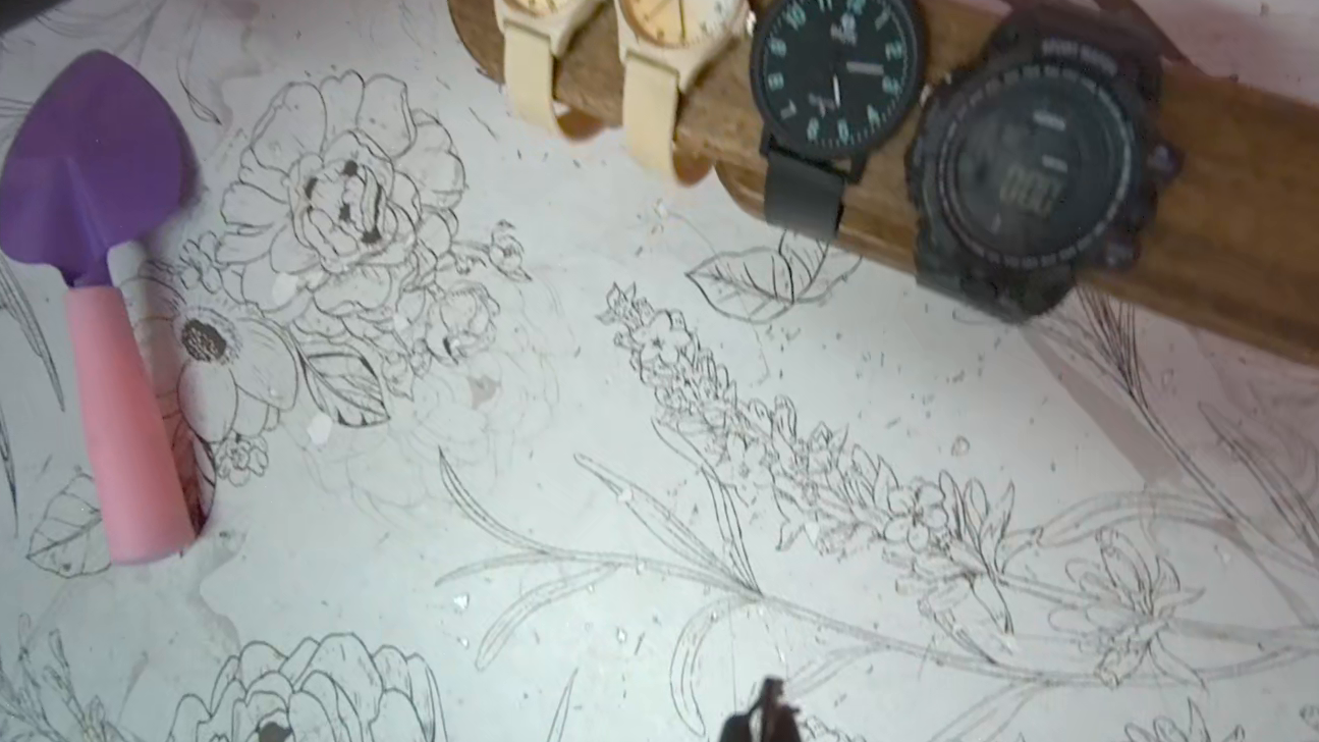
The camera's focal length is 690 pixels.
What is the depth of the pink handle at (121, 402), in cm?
25.2
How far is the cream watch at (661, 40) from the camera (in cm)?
16.4
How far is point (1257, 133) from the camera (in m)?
0.147
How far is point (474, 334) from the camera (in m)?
0.269
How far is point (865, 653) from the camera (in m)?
0.237
